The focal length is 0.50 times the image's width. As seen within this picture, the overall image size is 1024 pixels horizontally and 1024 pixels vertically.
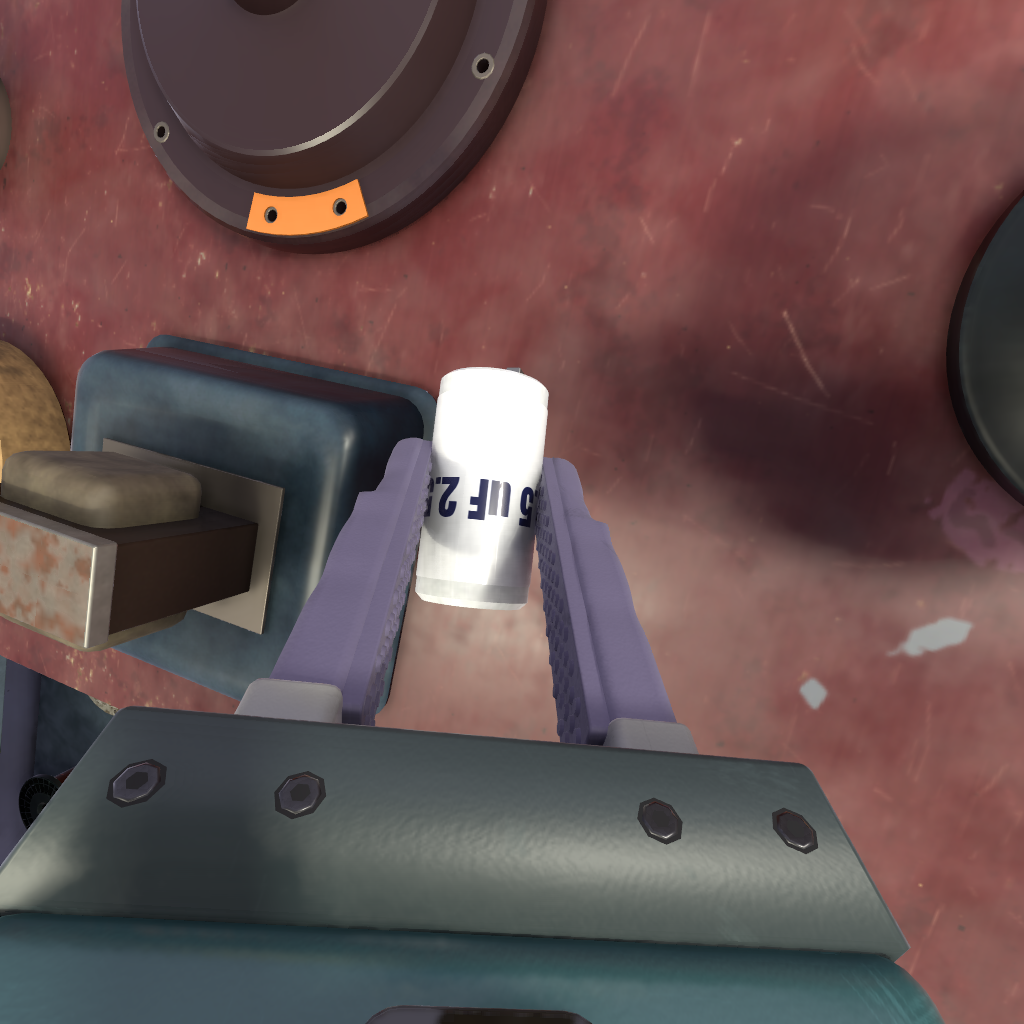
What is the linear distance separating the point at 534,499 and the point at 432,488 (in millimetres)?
29

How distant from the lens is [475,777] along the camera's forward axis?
0.057 meters

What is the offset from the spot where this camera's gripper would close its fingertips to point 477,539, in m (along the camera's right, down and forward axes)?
(-0.001, 0.020, -0.026)

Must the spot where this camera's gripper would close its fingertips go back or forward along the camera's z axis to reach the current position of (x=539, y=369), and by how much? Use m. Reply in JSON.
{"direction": "forward", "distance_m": 0.080}

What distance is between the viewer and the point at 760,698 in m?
0.234

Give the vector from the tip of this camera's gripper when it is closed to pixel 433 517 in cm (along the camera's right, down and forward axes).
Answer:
(-1.3, 1.4, -2.0)

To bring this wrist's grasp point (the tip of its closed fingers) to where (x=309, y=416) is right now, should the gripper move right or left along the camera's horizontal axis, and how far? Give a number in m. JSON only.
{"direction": "left", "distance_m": 0.077}

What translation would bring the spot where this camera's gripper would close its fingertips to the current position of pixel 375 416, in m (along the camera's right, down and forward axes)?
(-0.052, -0.030, 0.068)

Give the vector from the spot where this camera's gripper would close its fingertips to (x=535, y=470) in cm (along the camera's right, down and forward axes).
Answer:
(1.5, 0.0, -1.5)

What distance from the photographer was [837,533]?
219 millimetres

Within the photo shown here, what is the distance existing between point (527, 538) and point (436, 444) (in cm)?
3.7

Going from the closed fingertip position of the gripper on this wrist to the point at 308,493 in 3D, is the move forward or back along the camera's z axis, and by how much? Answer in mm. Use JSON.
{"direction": "forward", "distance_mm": 62}

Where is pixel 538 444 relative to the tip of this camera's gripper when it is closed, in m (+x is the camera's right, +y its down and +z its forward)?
(0.016, -0.007, -0.014)

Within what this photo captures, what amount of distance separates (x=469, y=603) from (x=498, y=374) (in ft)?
0.206

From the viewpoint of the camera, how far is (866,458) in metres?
0.214

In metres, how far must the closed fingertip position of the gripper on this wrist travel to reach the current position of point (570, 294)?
0.118

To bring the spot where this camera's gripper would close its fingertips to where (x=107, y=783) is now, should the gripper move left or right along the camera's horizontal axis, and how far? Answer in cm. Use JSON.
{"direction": "left", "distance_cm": 3.0}

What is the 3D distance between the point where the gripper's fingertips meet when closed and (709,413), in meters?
0.115

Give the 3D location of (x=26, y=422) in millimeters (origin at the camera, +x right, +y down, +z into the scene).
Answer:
(-284, -52, 312)

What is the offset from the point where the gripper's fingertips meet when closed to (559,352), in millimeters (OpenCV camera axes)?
(30, -61, 77)
